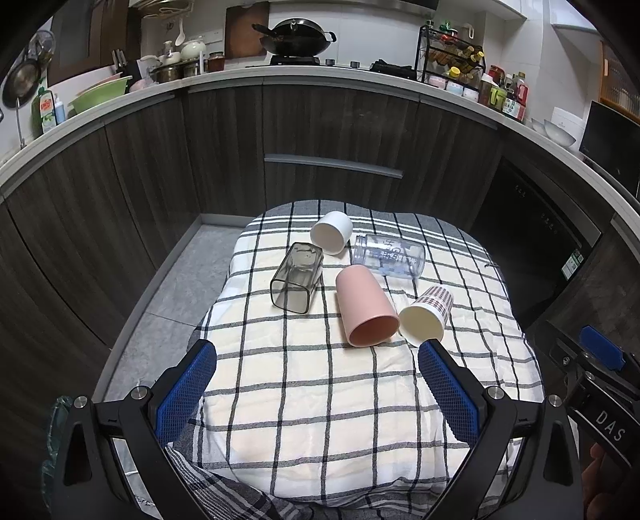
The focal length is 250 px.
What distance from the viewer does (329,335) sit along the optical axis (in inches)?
13.69

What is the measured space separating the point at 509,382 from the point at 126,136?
1.189 meters

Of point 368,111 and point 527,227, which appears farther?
point 368,111

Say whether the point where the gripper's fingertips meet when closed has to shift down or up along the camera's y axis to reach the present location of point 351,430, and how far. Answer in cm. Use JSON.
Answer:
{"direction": "down", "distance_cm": 15.8}

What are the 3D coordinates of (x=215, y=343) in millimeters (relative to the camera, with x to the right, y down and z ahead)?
(-146, 103, 321)

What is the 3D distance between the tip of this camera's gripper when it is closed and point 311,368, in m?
0.202

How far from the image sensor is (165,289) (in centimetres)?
96.6

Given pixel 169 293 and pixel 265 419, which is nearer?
pixel 265 419

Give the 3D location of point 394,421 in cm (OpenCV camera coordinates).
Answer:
(9.8, 19.0, 26.0)

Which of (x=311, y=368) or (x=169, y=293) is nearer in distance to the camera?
(x=311, y=368)

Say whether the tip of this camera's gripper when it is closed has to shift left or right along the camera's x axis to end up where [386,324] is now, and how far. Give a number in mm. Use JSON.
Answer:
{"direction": "right", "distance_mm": 97}

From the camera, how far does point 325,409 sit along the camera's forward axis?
0.887 feet

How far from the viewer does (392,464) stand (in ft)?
0.715

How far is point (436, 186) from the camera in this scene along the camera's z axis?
3.097 ft

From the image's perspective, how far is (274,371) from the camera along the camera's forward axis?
30.2 centimetres

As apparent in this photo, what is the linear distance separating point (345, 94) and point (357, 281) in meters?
0.774

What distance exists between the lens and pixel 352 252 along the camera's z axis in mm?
479

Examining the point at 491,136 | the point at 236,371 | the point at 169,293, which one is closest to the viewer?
the point at 236,371

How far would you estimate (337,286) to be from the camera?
0.368 m

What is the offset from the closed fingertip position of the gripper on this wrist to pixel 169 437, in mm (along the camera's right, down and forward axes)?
(-50, 22, -73)

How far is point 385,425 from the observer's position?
25.6 centimetres

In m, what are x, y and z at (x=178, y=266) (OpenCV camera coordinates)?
(-0.680, -0.026, 1.070)

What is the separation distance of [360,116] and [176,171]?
0.819 metres

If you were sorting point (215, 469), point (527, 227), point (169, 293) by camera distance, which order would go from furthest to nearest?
point (169, 293), point (527, 227), point (215, 469)

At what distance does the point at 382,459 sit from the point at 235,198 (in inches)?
46.80

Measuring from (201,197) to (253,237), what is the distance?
868 mm

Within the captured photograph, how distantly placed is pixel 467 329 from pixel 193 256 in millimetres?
1176
